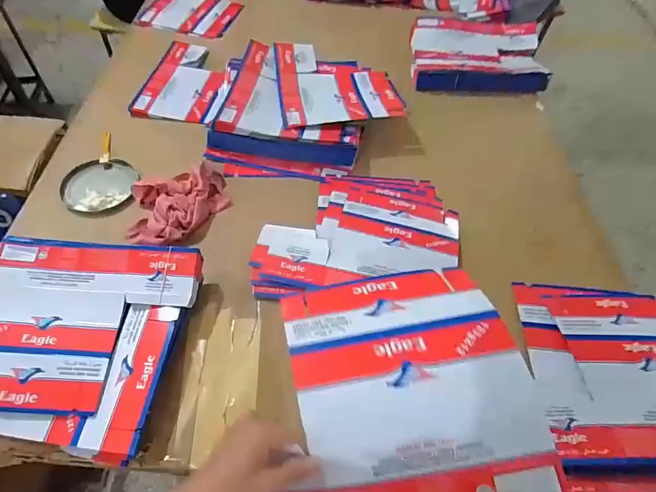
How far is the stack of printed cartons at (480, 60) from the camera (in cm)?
110.4
